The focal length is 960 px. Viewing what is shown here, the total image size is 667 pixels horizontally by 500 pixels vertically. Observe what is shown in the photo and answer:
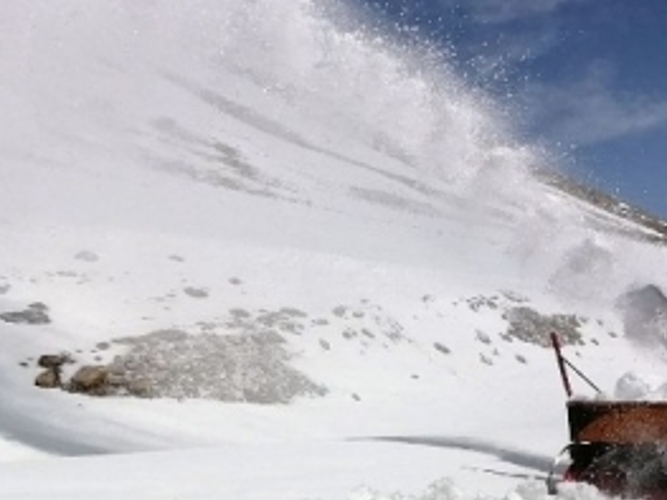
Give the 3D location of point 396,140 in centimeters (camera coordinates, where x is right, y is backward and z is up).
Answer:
(134, -1966, 219)

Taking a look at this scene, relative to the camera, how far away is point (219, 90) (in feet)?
198

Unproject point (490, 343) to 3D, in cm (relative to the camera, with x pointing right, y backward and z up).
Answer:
(357, -2119, -212)

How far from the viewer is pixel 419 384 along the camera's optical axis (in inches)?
714

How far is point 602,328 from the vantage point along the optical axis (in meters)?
24.9

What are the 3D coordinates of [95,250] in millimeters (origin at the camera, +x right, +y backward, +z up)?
(-4568, -19264, -46)

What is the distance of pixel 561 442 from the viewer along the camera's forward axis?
1344cm

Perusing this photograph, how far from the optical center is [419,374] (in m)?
18.5

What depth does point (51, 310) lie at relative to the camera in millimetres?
16120

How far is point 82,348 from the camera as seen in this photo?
49.7 ft

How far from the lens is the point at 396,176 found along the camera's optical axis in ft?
166

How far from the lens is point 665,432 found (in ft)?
21.6
